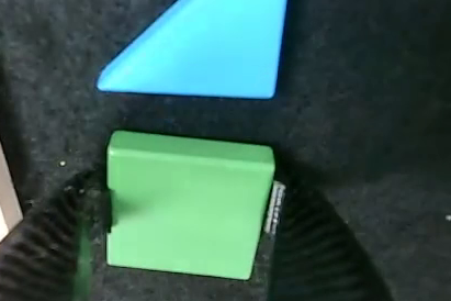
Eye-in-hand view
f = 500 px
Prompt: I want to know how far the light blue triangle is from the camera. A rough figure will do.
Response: About 9 centimeters

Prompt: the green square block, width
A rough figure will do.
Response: About 3 centimeters

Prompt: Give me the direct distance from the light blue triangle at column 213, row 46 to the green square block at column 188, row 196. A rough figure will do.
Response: About 4 centimeters

